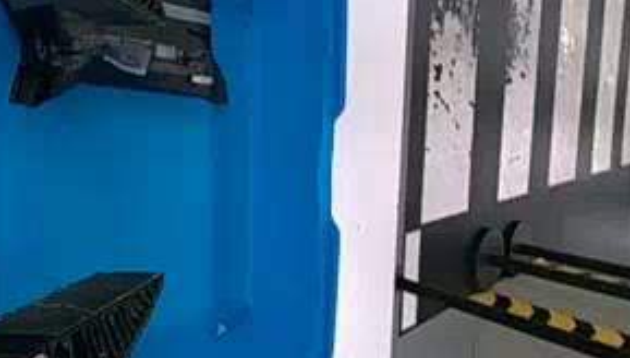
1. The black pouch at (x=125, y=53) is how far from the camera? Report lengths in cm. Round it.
I'd estimate 27 cm.
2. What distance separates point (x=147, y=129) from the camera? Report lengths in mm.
Approximately 319 mm.
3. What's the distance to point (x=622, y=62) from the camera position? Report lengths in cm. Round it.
It's 395 cm away.
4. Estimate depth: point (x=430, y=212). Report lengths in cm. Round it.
Close to 203 cm.
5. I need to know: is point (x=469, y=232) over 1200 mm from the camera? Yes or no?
Yes
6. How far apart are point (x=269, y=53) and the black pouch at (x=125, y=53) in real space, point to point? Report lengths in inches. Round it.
Roughly 5 in in a straight line.
